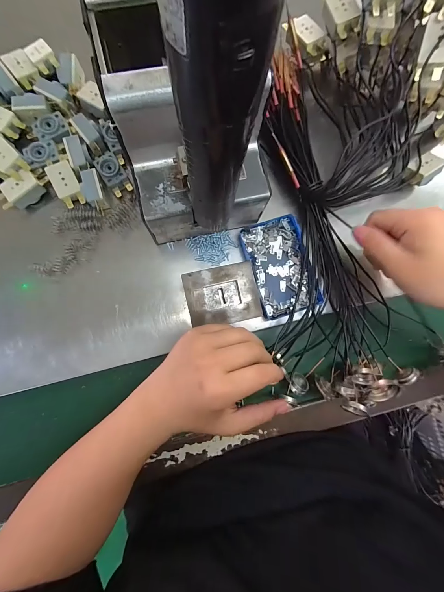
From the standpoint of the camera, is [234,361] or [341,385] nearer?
[234,361]

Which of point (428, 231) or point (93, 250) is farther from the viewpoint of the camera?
point (93, 250)

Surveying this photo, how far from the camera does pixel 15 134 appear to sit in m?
0.31

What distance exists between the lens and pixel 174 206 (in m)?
0.24

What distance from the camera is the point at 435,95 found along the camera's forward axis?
286mm

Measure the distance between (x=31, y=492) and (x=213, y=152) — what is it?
356 millimetres

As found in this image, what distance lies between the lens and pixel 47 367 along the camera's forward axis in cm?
30.1

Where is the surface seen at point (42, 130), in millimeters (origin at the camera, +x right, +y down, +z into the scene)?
(-208, -192, 307)

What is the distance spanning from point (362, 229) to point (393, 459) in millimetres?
804

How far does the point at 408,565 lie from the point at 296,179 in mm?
373

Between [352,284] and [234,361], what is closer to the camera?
[234,361]

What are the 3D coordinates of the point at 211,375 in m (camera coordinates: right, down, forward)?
(-0.008, 0.065, 0.217)

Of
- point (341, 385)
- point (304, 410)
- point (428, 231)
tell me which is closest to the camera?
point (428, 231)

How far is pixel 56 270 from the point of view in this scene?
29.8 centimetres

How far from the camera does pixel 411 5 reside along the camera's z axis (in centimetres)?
25.1

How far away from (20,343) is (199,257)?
8.82 inches

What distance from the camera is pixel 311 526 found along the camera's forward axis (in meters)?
0.24

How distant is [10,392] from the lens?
29.7 cm

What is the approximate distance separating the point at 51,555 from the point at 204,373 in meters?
0.21

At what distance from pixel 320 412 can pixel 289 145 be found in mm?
326

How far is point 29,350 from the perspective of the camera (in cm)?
29.8

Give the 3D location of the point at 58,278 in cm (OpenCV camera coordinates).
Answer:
(-18.4, -2.0, 29.8)

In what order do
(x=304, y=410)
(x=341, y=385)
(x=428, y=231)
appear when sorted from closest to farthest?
(x=428, y=231) → (x=341, y=385) → (x=304, y=410)
